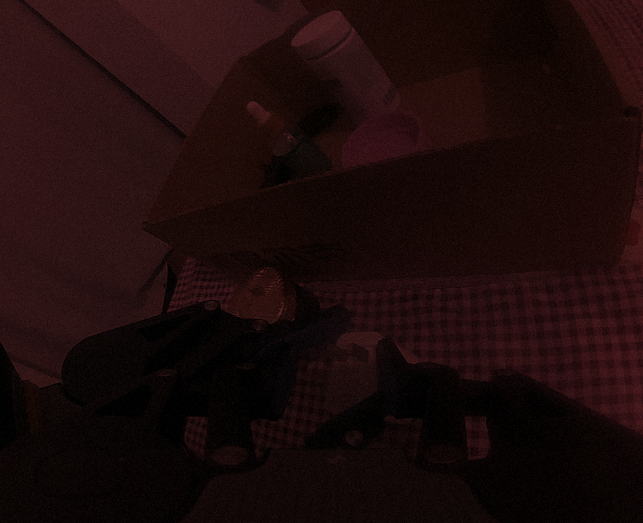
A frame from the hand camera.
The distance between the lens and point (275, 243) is 22cm.
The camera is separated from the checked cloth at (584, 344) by 14cm.
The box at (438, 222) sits 15cm from the camera.
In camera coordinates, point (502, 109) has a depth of 23cm.
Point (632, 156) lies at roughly 8cm from the camera.
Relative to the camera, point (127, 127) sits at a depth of 107cm.
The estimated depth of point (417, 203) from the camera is 14cm.
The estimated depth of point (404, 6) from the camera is 24cm.
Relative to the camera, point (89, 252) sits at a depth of 101cm.
